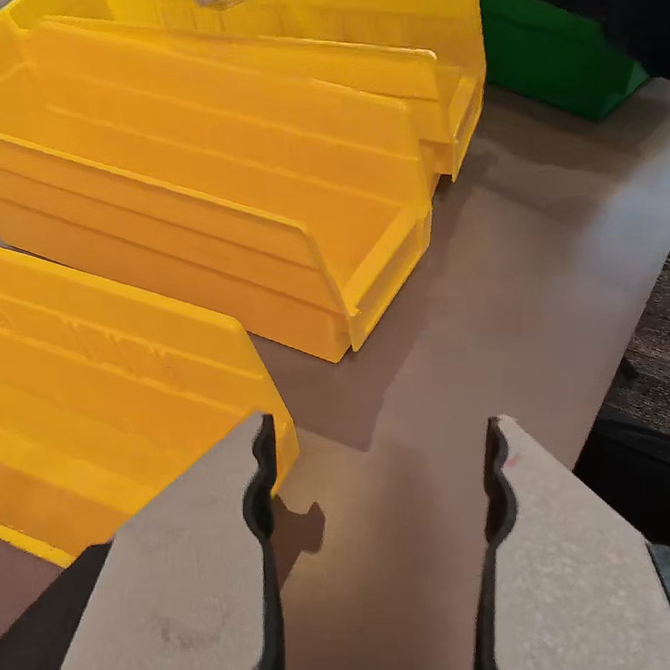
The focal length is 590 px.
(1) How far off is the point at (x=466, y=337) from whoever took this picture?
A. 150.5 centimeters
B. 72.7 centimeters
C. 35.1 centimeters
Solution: C. 35.1 centimeters
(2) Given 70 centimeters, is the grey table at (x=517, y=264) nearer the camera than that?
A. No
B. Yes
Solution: B. Yes
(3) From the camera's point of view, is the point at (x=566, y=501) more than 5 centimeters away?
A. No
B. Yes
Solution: B. Yes
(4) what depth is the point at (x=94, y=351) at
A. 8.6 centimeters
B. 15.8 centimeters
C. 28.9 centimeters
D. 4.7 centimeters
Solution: C. 28.9 centimeters
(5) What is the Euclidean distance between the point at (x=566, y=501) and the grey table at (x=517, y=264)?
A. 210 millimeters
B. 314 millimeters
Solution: B. 314 millimeters
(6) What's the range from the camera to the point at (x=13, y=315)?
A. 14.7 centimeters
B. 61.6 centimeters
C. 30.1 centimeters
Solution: C. 30.1 centimeters
